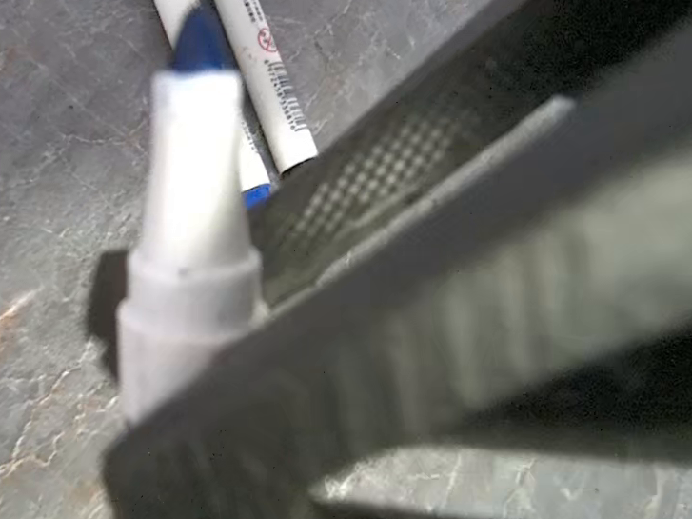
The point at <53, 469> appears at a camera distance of 6.3 inches.
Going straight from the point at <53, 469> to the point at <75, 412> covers 0.6 inches.
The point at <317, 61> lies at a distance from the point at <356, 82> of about 0.7 inches.
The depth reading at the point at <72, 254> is 7.1 inches.
